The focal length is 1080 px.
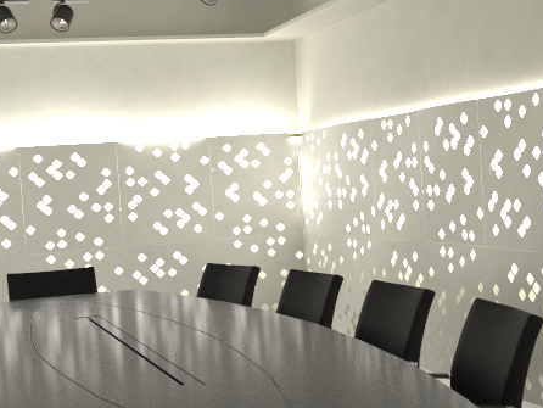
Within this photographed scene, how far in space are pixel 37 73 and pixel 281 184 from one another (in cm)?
170

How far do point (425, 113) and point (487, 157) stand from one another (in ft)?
1.95

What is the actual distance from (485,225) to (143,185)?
103 inches

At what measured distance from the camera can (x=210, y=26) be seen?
7.00m

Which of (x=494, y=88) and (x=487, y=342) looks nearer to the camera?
(x=487, y=342)

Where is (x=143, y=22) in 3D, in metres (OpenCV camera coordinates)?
(-0.82, -1.15, 6.87)

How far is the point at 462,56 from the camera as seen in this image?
5023mm

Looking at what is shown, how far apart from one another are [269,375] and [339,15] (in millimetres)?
3919

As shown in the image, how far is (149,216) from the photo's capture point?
22.1ft

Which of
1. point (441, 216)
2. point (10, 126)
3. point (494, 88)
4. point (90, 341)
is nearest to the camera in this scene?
point (90, 341)

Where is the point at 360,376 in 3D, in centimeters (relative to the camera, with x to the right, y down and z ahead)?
(20, 39, 246)

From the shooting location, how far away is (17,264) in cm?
648

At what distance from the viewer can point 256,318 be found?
3616mm

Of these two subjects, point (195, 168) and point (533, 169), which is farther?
point (195, 168)

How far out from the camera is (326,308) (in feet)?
12.8

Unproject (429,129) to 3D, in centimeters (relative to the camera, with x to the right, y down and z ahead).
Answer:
(76, -36, 521)

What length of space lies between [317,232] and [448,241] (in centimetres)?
168

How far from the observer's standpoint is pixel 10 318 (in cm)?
407

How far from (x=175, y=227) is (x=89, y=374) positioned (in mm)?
4071

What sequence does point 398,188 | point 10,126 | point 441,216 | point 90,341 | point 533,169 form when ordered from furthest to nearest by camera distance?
point 10,126 → point 398,188 → point 441,216 → point 533,169 → point 90,341

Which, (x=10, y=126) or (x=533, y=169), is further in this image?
(x=10, y=126)

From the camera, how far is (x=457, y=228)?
200 inches

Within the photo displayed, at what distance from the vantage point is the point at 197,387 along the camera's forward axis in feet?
8.05
